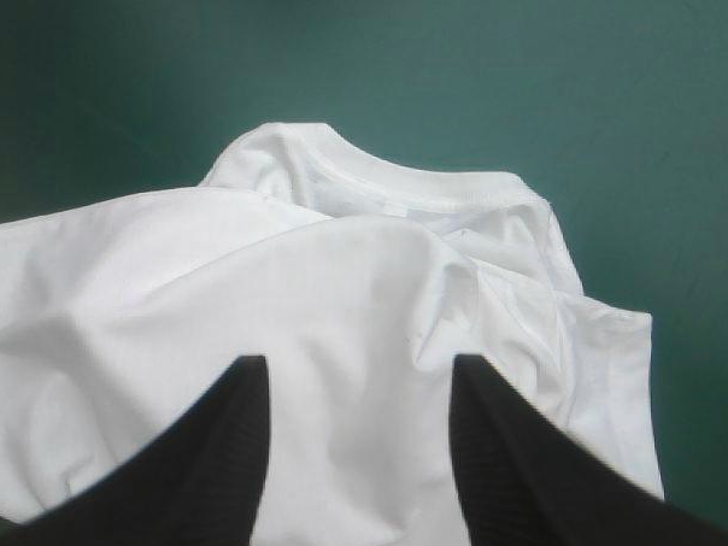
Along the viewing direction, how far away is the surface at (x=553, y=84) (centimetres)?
Roughly 37.0 centimetres from the viewpoint.
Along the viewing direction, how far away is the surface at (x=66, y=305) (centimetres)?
Roughly 30.6 centimetres from the viewpoint.
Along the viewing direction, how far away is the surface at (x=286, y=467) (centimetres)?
Roughly 30.6 centimetres from the viewpoint.
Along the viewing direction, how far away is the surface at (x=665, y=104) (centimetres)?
Roughly 36.9 centimetres from the viewpoint.
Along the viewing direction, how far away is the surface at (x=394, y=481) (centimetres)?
Roughly 30.9 centimetres from the viewpoint.
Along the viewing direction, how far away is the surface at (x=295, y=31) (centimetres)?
Roughly 37.3 centimetres from the viewpoint.
